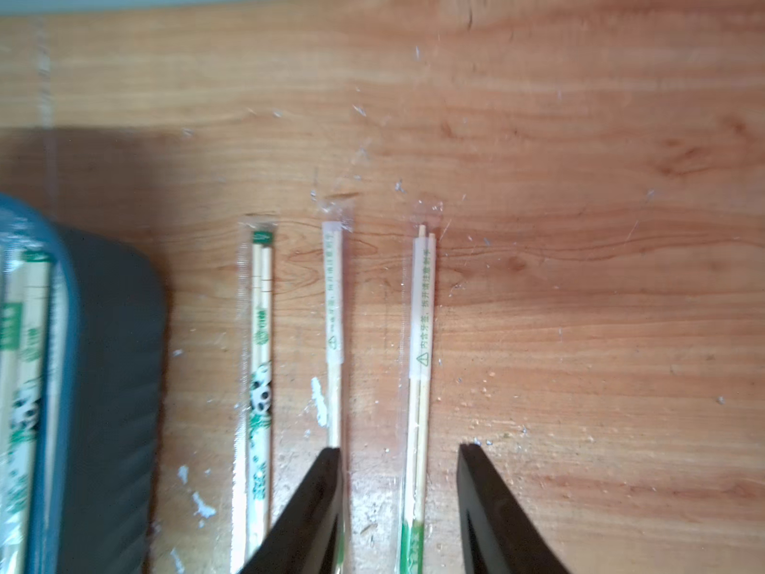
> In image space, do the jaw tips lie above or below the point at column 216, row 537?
The jaw tips appear above the point at column 216, row 537 in the photo.
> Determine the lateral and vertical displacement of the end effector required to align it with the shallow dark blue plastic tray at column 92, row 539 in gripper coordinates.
The in-plane displacement from the gripper axis to the shallow dark blue plastic tray at column 92, row 539 amounts to 14.0 centimeters left and 7.5 centimeters down.
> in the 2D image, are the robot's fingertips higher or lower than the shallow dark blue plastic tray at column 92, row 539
In the 2D image, the robot's fingertips appear higher than the shallow dark blue plastic tray at column 92, row 539.
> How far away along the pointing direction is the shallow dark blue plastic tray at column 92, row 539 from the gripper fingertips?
Something like 1.7 centimeters.
